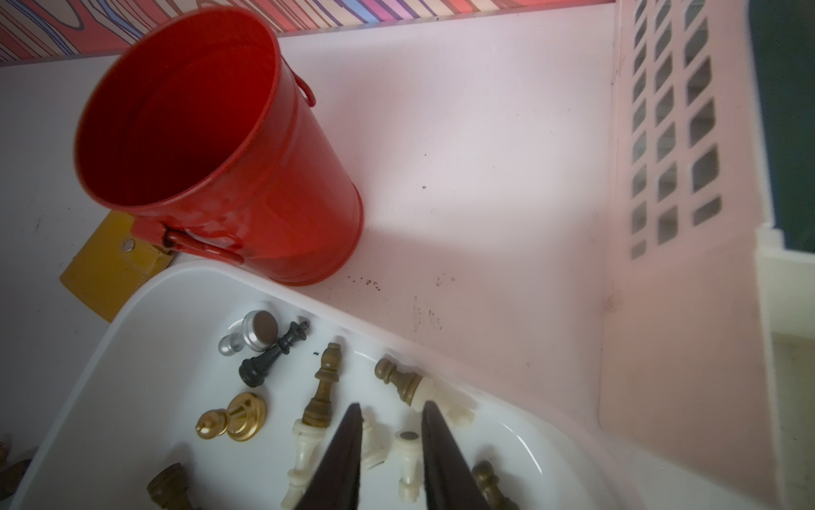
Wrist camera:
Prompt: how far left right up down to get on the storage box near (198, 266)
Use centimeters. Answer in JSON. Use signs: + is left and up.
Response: {"left_cm": 10.7, "up_cm": 1.3}

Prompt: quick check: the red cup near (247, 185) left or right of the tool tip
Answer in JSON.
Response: {"answer": "left"}

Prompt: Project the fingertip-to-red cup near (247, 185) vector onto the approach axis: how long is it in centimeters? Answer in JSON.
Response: {"answer_cm": 5.3}

